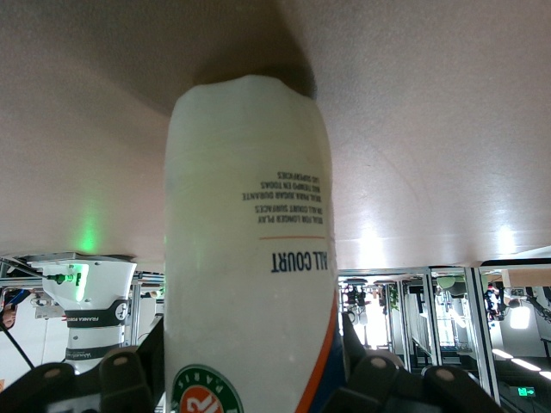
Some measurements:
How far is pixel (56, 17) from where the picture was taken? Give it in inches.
Maybe 4.1 inches.

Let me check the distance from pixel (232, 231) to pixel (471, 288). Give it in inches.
About 58.8 inches apart.

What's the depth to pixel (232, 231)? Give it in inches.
4.3 inches.

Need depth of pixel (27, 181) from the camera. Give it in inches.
Close to 9.9 inches.

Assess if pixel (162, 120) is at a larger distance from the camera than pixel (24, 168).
No.

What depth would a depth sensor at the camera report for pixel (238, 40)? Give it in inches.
It's roughly 4.5 inches from the lens.

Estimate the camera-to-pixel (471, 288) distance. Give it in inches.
Pixel (471, 288) sits about 52.6 inches away.

